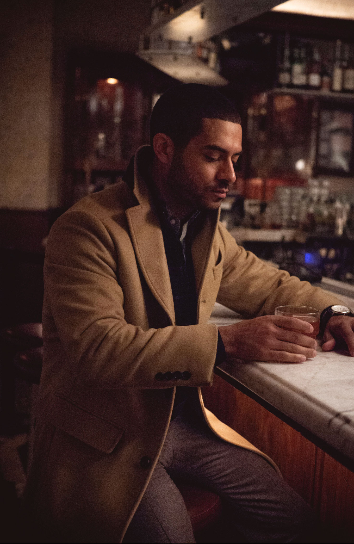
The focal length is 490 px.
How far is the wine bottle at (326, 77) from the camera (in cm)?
536.7
